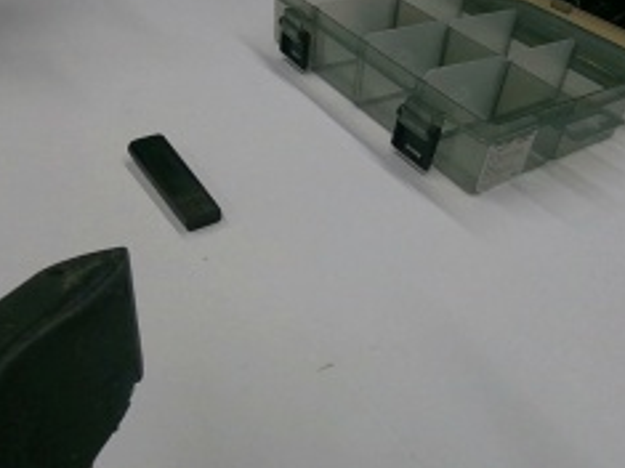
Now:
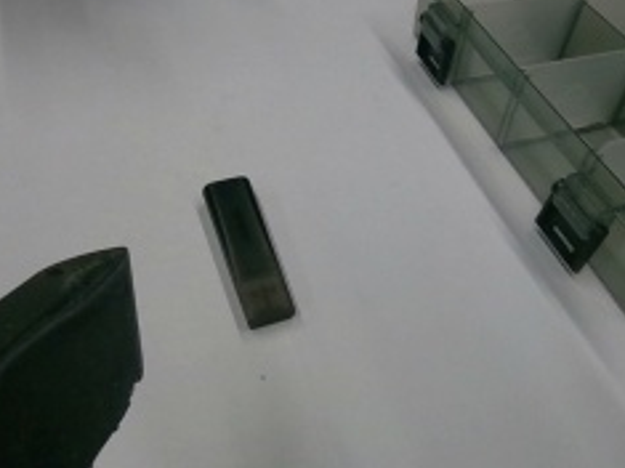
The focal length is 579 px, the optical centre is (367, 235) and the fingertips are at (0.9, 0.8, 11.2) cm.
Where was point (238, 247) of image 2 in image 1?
[165, 176]
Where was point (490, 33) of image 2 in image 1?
[335, 19]
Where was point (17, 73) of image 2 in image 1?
out of view
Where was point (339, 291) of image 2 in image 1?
[252, 201]
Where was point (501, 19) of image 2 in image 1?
[342, 14]
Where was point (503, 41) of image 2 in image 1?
[346, 24]
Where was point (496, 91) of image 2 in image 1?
[347, 71]
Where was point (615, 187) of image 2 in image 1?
[440, 99]
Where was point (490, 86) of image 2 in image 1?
[343, 68]
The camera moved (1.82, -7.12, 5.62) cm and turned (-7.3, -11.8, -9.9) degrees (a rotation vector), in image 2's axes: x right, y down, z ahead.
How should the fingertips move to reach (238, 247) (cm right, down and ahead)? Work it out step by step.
Same point in image 1: (165, 176)
Lens distortion: small
Without the rotation = (165, 176) rotated by (7.3, 11.8, 9.9) degrees = (307, 81)
Disparity in y = 81 - 247 = -166 px
Pixels from centre = 81 - 235 = -154 px
Depth = (focal length * move down - pixels from centre * move ahead) / disparity = (579 * (-7.12) - (-154) * 5.62) / (-166) = (-4122.48 - (-865.48)) / (-166) = -3257 / (-166) = 19.6 cm
Right of the camera = (x - centre x) * depth / focal length = (238 - 367) * 19.6 / 579 = -4.4 cm
Down from the camera = (y - centre y) * depth / focal length = (247 - 235) * 19.6 / 579 = 0.4 cm
From the fingertips = (right, down, depth) - fingertips = (-4.4, 0.4, 19.6) - (0.9, 0.8, 11.2) = (-5.3, -0.4, 8.4) cm
Is that point where the fingertips would close? no
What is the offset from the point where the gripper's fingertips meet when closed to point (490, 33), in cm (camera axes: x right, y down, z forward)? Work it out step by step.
Same point in image 1: (335, 19)
Lens distortion: small
Without the rotation = (335, 19) rotated by (7.3, 11.8, 9.9) degrees = (504, -66)
Disparity in y = -66 - 33 = -99 px
Pixels from centre = -66 - 235 = -301 px
Depth = (focal length * move down - pixels from centre * move ahead) / disparity = (579 * (-7.12) - (-301) * 5.62) / (-99) = (-4122.48 - (-1691.62)) / (-99) = -2430.86 / (-99) = 24.6 cm
Right of the camera = (x - centre x) * depth / focal length = (490 - 367) * 24.6 / 579 = 5.2 cm
Down from the camera = (y - centre y) * depth / focal length = (33 - 235) * 24.6 / 579 = -8.6 cm
From the fingertips = (right, down, depth) - fingertips = (5.2, -8.6, 24.6) - (0.9, 0.8, 11.2) = (4.3, -9.4, 13.4) cm
Is that point where the fingertips would close? no
